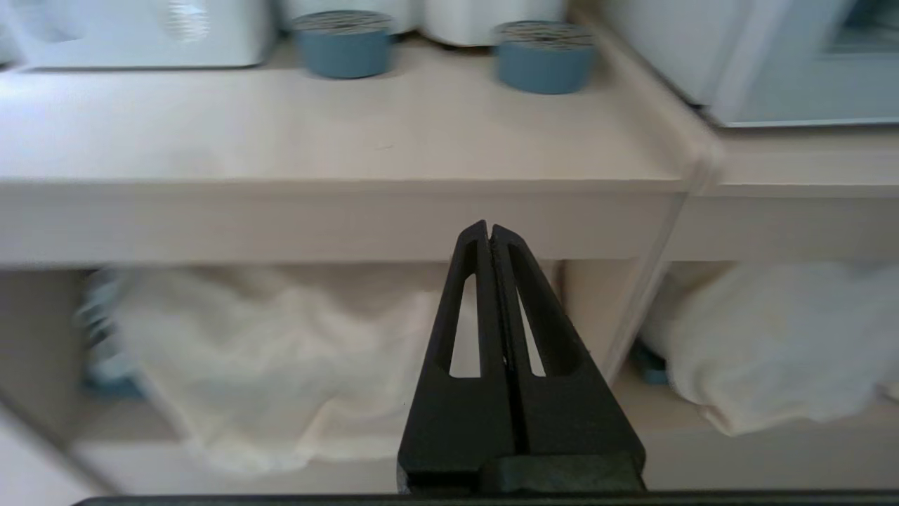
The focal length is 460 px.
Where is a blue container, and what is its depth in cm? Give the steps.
Position in the image: (341, 37)
Endpoints: (298, 44), (390, 44)
Size in pixels = 390 − 298 = 92 px
Actual size ≈ 11.0 cm
Distance from the camera = focal length × actual size / size in pixels = 460 × 11.0 / 92 = 55.0 cm
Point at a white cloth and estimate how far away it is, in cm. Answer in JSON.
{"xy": [772, 334], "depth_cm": 71.4}
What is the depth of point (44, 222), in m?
0.412
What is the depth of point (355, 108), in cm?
49.5
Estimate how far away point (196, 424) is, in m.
0.702
